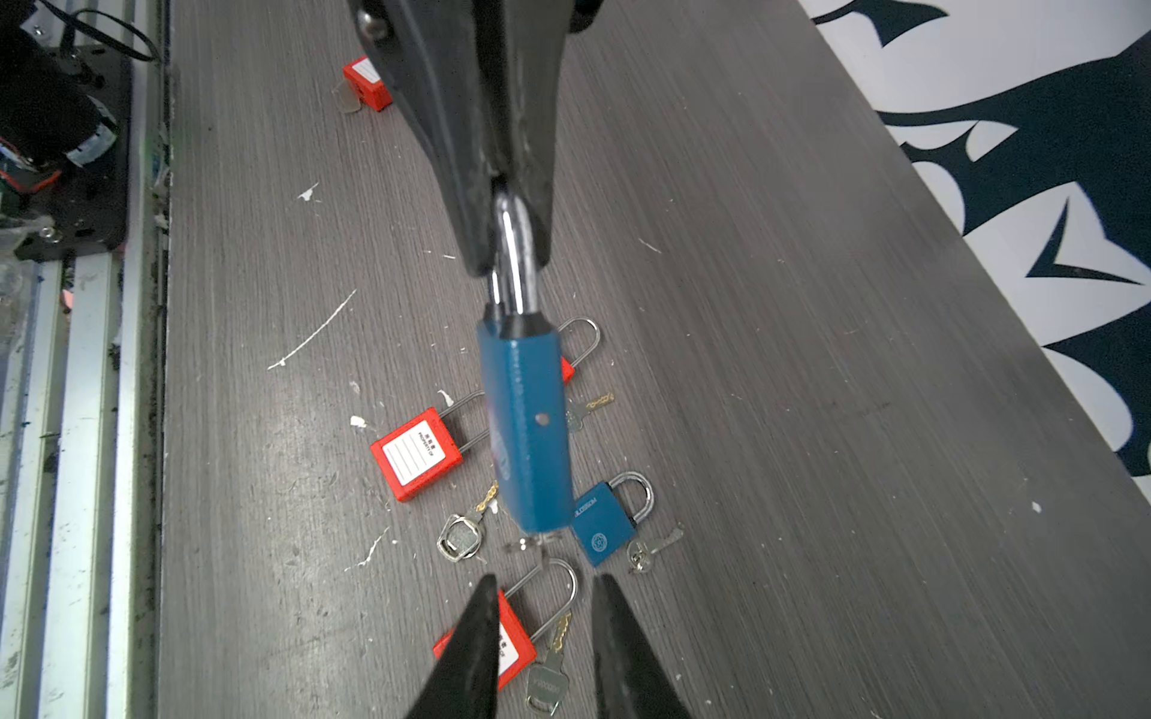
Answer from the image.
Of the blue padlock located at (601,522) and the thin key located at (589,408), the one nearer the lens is the blue padlock.
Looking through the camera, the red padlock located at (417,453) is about 25.5cm away.
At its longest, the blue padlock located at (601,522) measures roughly 6.3cm.
